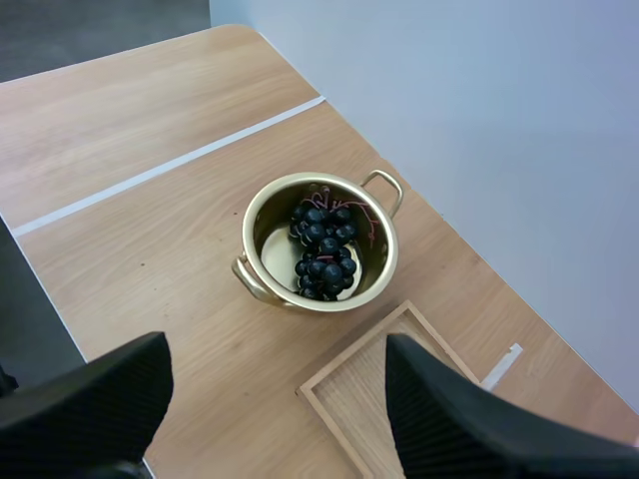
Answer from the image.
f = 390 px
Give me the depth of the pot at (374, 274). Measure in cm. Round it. 42 cm.
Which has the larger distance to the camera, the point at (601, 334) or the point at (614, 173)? The point at (601, 334).
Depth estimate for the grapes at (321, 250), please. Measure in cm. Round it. 41 cm.
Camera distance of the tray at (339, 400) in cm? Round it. 39 cm.
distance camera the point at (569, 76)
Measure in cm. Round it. 34 cm.
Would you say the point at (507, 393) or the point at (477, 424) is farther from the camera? The point at (507, 393).
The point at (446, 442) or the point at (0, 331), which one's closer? The point at (446, 442).
